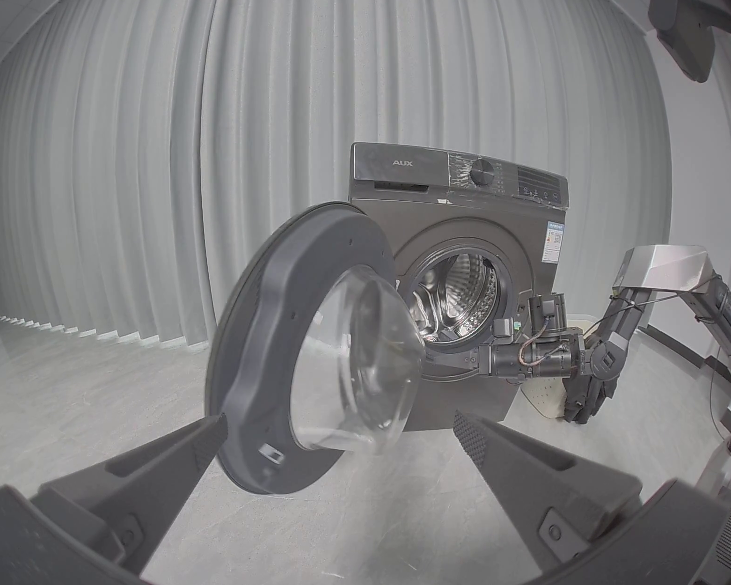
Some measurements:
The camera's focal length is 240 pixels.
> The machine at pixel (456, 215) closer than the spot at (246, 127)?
yep
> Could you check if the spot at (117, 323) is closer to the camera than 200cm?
yep
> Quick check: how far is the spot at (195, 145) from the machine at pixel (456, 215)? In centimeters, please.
106.5cm
